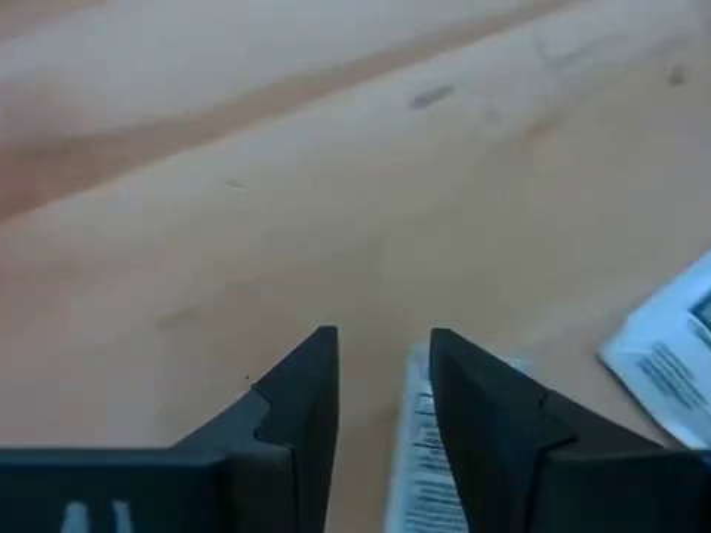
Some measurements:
how much do i slide the jaws over and up or down so they're lined up on the packet at [421, 443]
Roughly is fine. 0.01 m to the right, 0.03 m down
Depth reading at the packet at [421, 443]? Roughly is fine. Approximately 0.12 m
